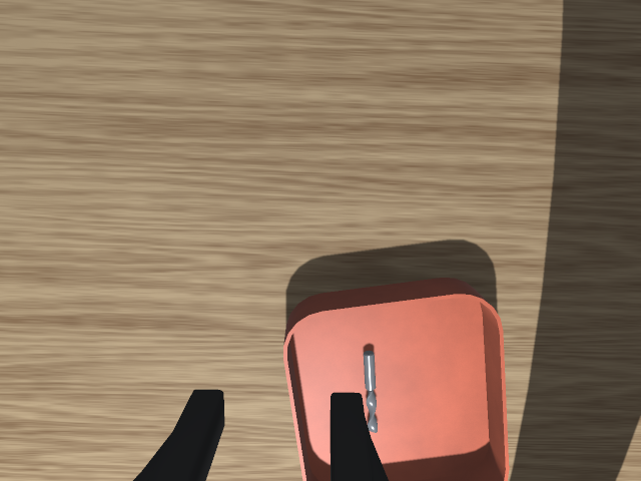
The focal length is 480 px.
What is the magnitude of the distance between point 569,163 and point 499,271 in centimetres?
10.0

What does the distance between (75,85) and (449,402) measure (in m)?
0.395

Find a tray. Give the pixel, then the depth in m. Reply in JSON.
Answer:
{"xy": [415, 378], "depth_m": 0.411}

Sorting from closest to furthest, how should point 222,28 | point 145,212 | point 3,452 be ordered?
point 222,28
point 145,212
point 3,452

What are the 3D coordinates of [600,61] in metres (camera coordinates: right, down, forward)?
(0.210, -0.134, 0.357)

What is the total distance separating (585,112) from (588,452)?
30.2 cm

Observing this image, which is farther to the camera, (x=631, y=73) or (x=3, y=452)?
(x=3, y=452)

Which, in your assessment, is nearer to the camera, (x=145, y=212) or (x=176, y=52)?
(x=176, y=52)

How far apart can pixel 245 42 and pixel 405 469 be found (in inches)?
15.15

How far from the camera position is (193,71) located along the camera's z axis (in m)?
0.353

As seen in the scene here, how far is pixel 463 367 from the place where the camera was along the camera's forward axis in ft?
1.344

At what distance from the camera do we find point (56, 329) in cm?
39.8

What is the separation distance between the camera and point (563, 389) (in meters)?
0.420

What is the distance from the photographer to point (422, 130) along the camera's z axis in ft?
1.202

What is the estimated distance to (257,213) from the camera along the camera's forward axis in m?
0.379

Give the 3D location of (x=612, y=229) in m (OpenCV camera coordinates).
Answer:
(0.237, -0.009, 0.387)

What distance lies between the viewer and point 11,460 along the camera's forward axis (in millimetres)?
425

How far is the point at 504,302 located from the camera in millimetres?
400
